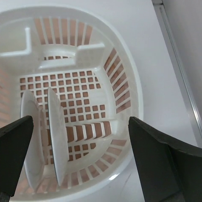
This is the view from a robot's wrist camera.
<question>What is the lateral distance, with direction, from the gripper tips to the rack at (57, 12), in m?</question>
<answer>left by 0.064 meters</answer>
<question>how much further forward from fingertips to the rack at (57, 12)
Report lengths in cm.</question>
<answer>31.8 centimeters</answer>
